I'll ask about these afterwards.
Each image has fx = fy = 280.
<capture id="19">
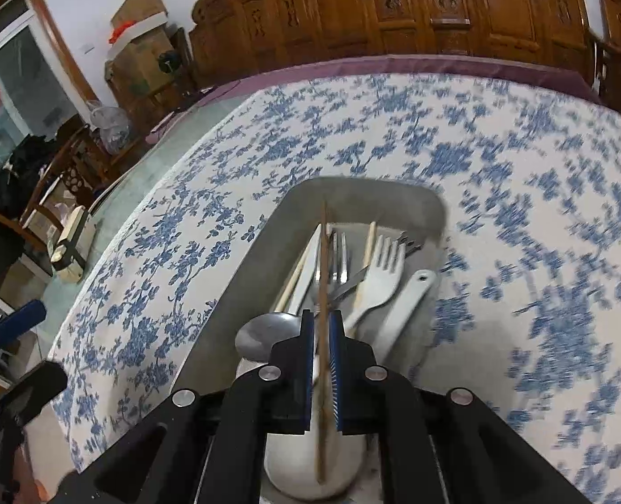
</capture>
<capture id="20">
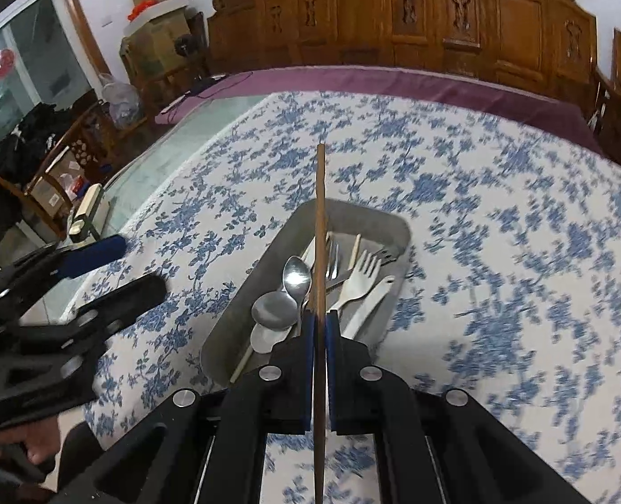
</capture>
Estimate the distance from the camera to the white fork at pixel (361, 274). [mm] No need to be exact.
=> approx. 261 mm
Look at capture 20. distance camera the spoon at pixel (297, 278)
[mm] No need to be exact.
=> approx. 264 mm
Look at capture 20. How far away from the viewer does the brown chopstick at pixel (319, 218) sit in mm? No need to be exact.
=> approx. 155 mm
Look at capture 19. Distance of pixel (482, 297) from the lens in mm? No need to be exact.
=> approx. 165 mm
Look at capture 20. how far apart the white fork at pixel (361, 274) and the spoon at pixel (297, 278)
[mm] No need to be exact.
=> approx. 61 mm
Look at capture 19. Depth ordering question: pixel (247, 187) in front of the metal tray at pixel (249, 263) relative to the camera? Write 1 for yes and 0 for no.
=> 0
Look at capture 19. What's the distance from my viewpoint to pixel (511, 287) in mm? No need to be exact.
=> approx. 160 mm
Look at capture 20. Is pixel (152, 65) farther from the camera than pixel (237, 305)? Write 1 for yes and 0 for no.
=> 1
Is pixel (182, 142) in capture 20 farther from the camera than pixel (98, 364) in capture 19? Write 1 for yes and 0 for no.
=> 1
